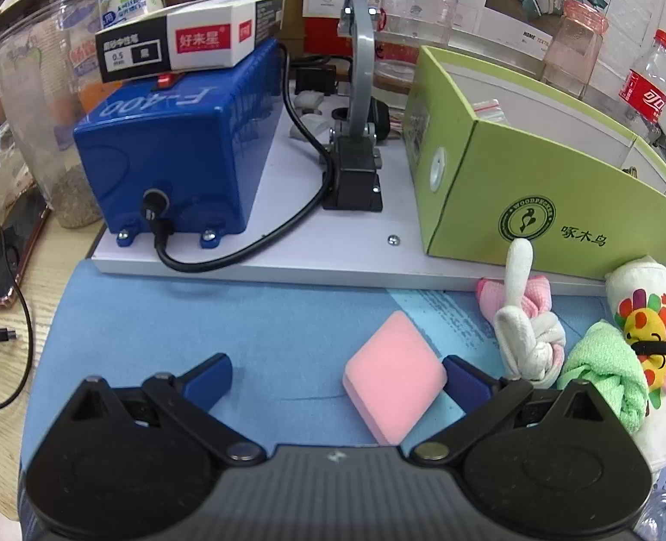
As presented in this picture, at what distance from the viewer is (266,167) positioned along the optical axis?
0.226 meters

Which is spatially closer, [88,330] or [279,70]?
[88,330]

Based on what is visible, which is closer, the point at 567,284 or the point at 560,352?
the point at 560,352

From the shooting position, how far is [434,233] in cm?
16.9

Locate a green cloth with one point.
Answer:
(610,368)

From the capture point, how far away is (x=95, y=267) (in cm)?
17.8

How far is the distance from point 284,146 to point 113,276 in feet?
0.533

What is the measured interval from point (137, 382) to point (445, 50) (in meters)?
0.318

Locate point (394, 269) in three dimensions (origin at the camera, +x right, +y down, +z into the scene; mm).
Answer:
(34, -1, 177)

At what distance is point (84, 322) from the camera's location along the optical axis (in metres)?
0.154

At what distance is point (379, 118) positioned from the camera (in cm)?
24.4

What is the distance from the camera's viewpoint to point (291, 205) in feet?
0.660

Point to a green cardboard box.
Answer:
[545, 208]

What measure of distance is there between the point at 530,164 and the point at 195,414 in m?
0.165

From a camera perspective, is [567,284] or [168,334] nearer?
[168,334]

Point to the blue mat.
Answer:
[200,329]

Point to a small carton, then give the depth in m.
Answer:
(187, 40), 0.136 m

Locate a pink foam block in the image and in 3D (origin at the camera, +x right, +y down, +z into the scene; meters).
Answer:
(394, 376), at (0.025, 0.044, 0.126)

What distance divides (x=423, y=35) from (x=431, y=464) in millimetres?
292

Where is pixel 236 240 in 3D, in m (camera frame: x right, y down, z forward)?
(-0.056, -0.018, 0.180)

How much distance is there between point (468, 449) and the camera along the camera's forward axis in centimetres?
5.9

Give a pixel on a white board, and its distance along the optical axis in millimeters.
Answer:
(329, 251), 181 millimeters

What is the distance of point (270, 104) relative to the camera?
22.5 cm
